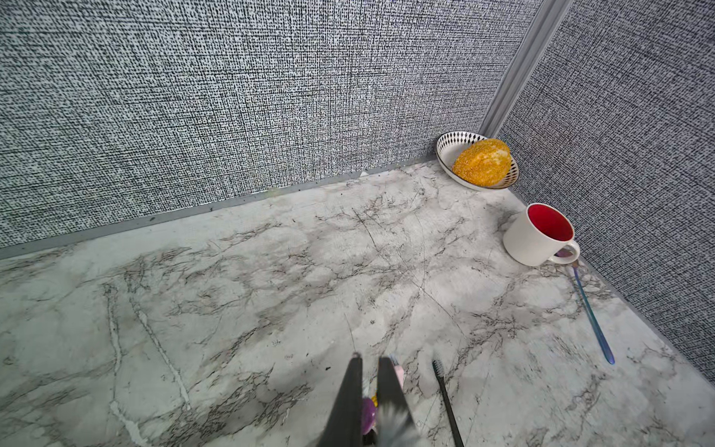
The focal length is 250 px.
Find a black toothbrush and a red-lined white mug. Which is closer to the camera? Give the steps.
Black toothbrush: at (438, 367), depth ~ 33.2 cm
Red-lined white mug: at (540, 233), depth ~ 41.0 cm
Comparison: 33.2 < 41.0
Closer to the camera: black toothbrush
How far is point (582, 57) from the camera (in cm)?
48.5
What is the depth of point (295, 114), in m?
0.442
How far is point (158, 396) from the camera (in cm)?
27.8
